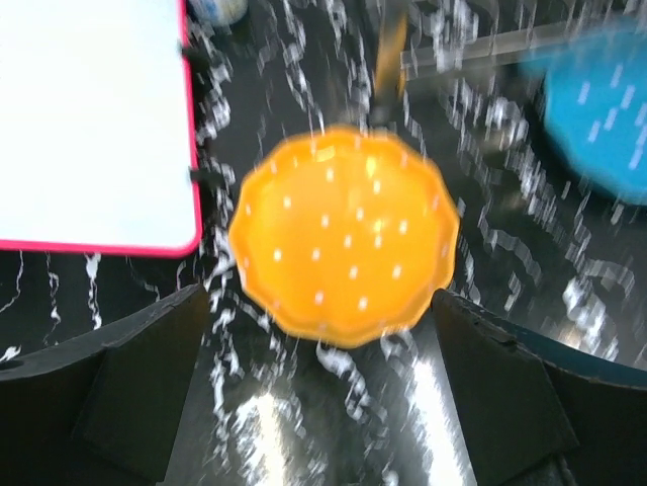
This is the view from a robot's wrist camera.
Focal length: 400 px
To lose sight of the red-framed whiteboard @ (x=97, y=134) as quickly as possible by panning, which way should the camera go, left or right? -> right
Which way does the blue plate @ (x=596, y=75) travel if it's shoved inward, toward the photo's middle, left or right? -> left
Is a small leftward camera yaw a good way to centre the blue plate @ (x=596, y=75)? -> no
